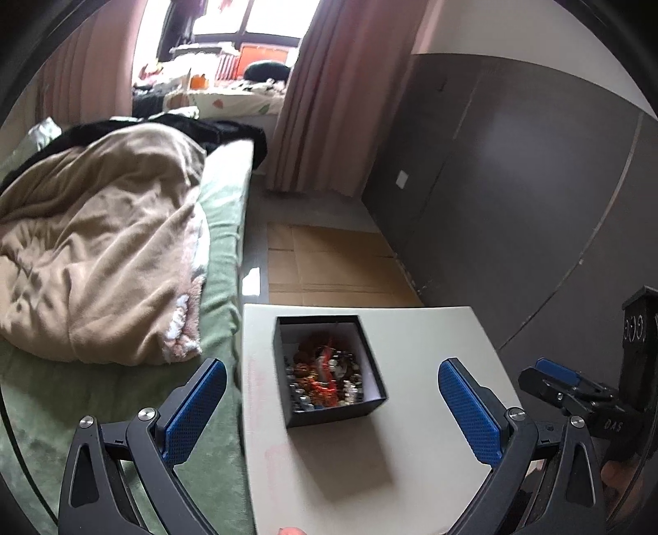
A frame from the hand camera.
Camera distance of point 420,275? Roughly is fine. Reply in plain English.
The distance from the camera to point 420,275 comes out to 117 centimeters.
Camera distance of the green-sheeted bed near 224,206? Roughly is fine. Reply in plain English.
The distance from the camera to the green-sheeted bed near 224,206 comes out to 54 centimeters.
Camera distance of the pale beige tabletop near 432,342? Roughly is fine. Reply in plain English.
The distance from the camera to the pale beige tabletop near 432,342 comes out to 39 centimeters.
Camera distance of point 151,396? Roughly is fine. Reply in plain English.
The distance from the camera to point 151,396 comes out to 22 centimeters.
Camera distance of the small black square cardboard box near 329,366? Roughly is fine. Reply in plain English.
The distance from the camera to the small black square cardboard box near 329,366 comes out to 28 centimeters.
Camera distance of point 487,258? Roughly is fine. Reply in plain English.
The distance from the camera to point 487,258 comes out to 79 centimeters.
